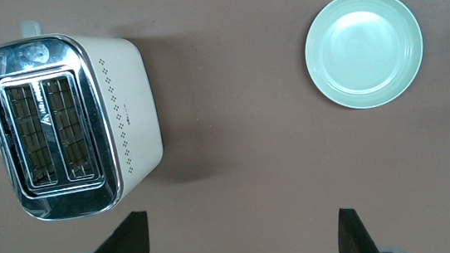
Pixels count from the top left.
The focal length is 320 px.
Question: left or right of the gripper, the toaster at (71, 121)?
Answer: Left.

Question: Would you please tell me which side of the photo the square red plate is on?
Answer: The plate is round and pale green, on the right.

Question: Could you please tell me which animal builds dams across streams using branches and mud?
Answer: The beaver.

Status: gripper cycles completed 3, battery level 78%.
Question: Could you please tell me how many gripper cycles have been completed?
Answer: The gripper has completed 3 cycles.

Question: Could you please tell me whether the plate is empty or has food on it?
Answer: It is empty.

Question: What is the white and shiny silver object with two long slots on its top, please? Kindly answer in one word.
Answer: Toaster

